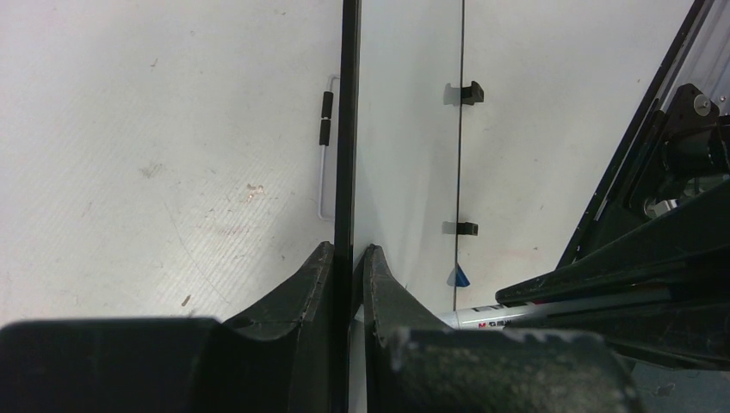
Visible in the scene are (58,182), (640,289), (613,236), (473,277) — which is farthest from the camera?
(613,236)

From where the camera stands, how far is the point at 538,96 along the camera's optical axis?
450 millimetres

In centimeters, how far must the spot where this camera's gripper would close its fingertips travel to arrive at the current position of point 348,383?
4.8

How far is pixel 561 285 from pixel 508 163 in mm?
310

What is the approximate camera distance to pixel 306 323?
2.94 inches

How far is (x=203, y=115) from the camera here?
36.4 cm

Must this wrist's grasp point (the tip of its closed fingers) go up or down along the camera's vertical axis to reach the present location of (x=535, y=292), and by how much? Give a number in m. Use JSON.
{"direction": "down", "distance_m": 0.019}

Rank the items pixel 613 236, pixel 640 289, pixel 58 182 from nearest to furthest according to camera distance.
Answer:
1. pixel 640 289
2. pixel 58 182
3. pixel 613 236

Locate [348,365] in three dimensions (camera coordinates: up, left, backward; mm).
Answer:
(-51, 5, -124)

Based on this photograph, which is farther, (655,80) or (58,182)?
(655,80)

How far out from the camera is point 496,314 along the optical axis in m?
0.17

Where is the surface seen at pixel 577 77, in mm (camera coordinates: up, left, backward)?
(168, -269, -463)

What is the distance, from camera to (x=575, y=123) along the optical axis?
1.516 ft

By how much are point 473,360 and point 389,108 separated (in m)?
0.15

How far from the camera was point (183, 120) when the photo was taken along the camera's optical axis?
14.16 inches

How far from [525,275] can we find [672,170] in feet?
0.81

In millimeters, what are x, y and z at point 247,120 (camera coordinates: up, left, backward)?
(91, 116, -373)

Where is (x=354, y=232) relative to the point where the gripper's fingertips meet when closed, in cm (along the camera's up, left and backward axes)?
(0.9, -0.2, 2.0)

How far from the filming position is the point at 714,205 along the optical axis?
0.401ft

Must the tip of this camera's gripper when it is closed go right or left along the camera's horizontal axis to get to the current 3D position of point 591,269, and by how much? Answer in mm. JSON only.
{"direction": "right", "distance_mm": 97}

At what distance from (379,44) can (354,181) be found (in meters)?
0.06

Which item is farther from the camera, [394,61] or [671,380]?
[671,380]

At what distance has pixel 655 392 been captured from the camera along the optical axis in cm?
48.5

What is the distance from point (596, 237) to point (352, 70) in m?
0.46

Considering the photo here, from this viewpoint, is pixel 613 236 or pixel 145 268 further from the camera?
pixel 613 236

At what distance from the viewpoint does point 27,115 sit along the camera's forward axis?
33.0 centimetres

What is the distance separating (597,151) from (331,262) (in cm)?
47.5
